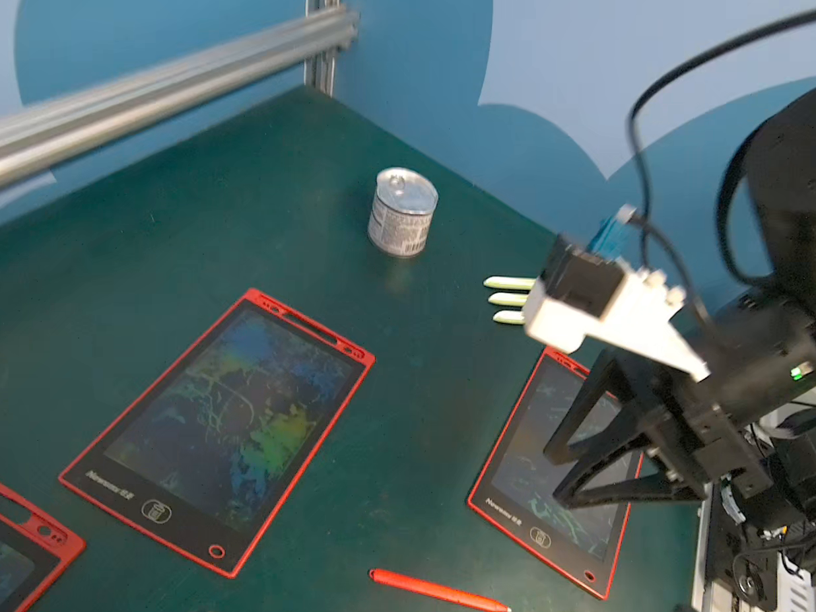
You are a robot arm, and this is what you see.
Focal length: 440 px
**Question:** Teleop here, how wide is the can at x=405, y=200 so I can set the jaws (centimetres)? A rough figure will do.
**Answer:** 7 centimetres.

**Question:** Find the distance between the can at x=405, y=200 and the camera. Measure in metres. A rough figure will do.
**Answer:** 0.49 metres.

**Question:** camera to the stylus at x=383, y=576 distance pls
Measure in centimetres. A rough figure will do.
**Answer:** 34 centimetres.

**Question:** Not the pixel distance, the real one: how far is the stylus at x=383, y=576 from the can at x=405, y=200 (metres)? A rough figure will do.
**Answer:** 0.36 metres.

